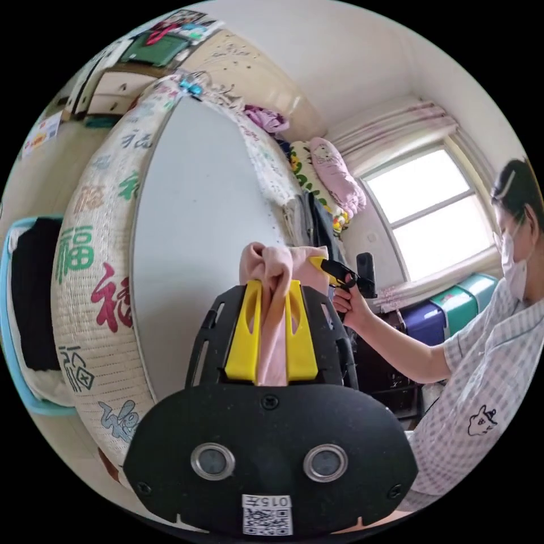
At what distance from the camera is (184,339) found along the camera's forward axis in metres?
0.205

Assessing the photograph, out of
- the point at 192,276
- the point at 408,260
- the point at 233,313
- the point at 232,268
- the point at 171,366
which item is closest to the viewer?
the point at 233,313

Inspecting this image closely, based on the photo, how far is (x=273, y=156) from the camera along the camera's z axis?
0.936 m

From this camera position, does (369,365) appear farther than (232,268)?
Yes

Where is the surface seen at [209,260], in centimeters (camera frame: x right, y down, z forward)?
(-12.6, -3.4, 29.6)

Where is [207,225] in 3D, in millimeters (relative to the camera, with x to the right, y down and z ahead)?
(-147, -117, 323)

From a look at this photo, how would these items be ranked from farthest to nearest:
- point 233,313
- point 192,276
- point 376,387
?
point 376,387 > point 192,276 > point 233,313

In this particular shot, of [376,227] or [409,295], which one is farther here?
[376,227]

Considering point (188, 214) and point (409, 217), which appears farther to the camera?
point (409, 217)

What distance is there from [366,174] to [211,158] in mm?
1809

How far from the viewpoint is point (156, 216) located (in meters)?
0.235

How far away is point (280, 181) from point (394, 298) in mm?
1345

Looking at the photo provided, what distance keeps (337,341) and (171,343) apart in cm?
21.9

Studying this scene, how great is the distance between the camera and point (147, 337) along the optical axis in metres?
0.163

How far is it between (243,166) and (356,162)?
1.450m

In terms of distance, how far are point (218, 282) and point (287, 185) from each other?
842 mm

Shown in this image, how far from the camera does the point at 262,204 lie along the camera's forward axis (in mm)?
547

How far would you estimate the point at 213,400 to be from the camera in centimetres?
4.5

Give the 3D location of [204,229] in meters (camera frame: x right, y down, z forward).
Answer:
(-0.149, -0.104, 0.314)

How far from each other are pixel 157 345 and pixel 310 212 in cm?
65.7

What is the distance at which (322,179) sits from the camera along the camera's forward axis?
1100 mm

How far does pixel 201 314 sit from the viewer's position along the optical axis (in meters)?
0.241

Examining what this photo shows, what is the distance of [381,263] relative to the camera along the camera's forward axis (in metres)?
1.403
